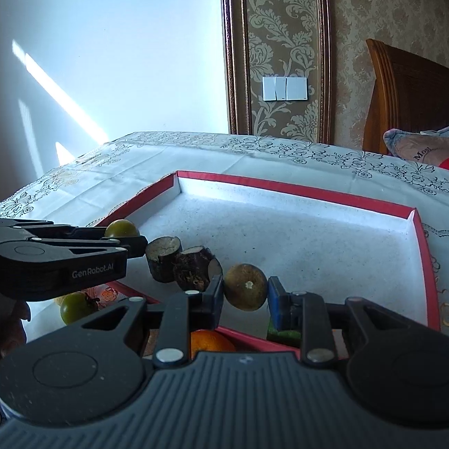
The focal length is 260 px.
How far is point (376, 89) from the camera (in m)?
0.917
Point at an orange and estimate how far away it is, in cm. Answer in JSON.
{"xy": [203, 340], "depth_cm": 14.1}
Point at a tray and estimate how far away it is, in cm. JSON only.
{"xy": [334, 245], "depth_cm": 25.1}
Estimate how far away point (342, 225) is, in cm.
27.6
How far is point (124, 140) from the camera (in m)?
0.699
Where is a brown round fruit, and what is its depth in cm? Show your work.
Location: (246, 284)
Opposite edges: (245, 264), (245, 311)
Span in pixels = 311 - 264 = 47 px
Actual span ≈ 2.5 cm
Distance from the camera = focal length × actual span / span in pixels = 260 × 2.5 / 47 = 13.8 cm
